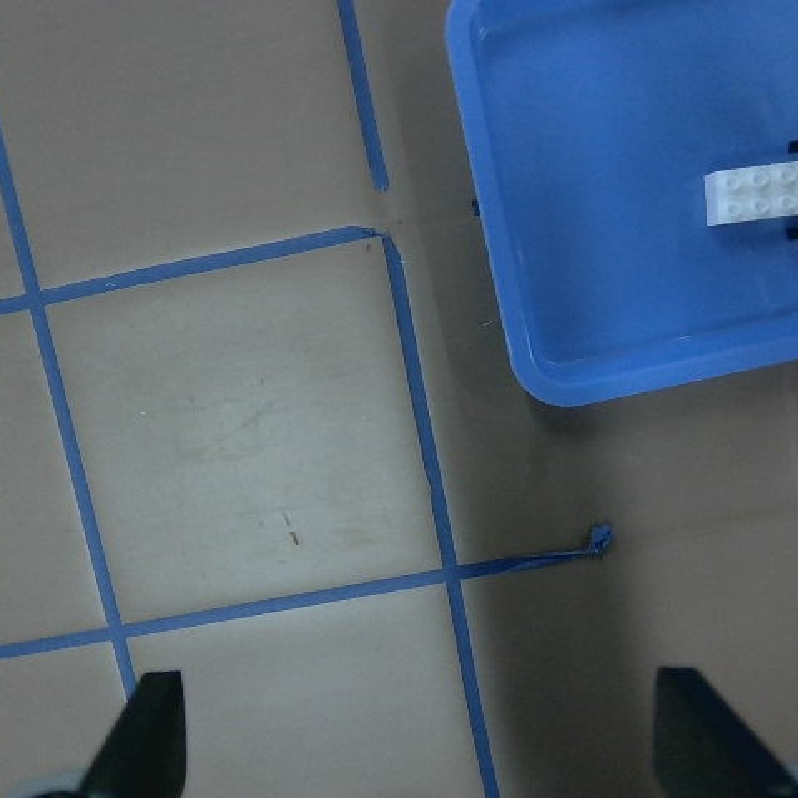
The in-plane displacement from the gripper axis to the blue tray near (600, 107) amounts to 5.3 in right and 8.1 in up.
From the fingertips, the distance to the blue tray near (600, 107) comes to 16.8 in.
